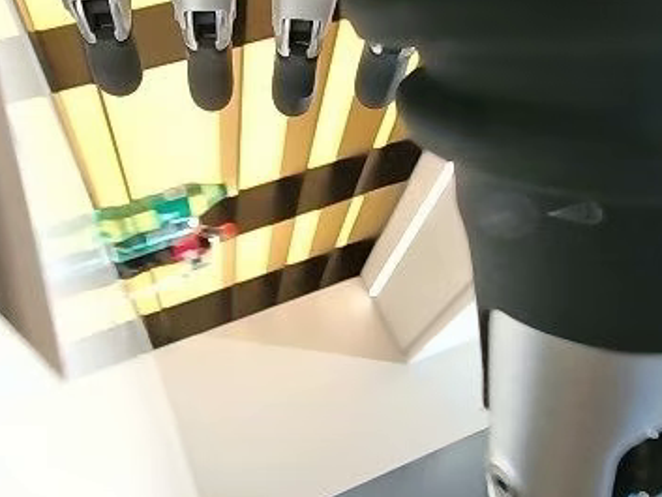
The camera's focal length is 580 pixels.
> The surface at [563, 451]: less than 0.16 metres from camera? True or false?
True
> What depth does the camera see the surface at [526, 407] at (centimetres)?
7.3 centimetres
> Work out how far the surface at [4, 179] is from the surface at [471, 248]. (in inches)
10.3 inches
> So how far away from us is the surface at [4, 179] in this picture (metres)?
0.262 metres
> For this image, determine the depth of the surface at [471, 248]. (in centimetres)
6.7 centimetres
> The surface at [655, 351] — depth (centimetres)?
6.2 centimetres
